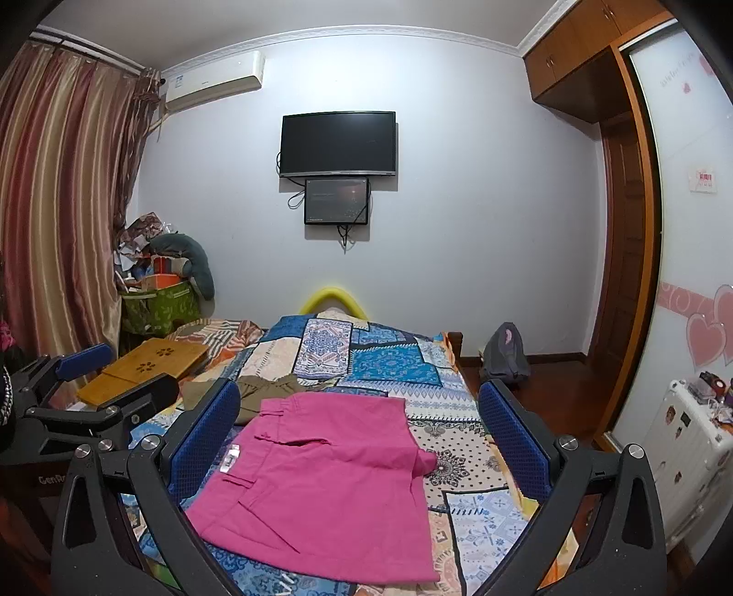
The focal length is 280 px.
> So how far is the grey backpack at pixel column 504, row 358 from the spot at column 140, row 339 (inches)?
around 95.9 in
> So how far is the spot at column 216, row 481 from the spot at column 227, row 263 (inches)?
around 70.1 in
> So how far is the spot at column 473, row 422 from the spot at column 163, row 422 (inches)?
around 27.1 in
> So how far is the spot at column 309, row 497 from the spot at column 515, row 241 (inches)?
around 75.7 in
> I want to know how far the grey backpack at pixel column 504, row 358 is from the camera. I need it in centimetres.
around 159.2 cm
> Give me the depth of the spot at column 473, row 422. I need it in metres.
around 0.574 m
